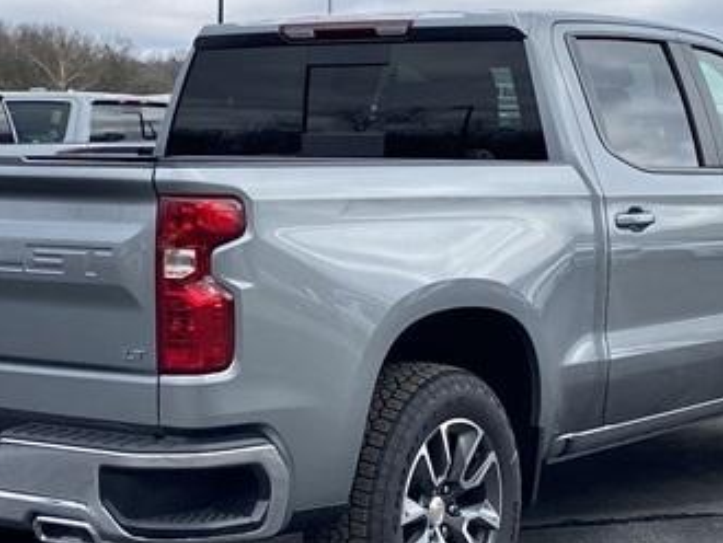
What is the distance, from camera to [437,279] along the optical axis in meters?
4.40

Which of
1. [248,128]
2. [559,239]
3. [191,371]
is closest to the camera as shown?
[191,371]

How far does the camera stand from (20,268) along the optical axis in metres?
3.89

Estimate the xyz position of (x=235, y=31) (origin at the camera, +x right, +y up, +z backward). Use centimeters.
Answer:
(-48, 92, -588)

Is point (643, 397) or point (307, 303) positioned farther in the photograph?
point (643, 397)

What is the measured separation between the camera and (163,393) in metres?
3.74

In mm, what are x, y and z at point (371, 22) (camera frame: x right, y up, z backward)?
(35, 893, -5493)

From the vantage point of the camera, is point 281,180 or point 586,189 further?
point 586,189

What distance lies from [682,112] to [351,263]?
218 centimetres

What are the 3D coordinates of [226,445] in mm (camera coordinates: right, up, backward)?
(-335, -433, -3804)

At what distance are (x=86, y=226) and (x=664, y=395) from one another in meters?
2.51

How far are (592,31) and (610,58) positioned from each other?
0.12 m

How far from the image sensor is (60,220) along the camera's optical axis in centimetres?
384

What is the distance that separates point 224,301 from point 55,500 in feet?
2.16

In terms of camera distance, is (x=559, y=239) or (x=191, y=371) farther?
(x=559, y=239)

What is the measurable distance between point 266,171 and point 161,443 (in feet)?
2.44

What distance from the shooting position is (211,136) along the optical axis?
5968 millimetres

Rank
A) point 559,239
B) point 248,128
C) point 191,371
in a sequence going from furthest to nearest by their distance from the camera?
1. point 248,128
2. point 559,239
3. point 191,371

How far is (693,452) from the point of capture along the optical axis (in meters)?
7.43

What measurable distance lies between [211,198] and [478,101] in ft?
6.02

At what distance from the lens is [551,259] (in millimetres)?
4861

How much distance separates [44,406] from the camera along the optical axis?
154 inches

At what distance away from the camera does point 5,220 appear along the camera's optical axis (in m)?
3.93
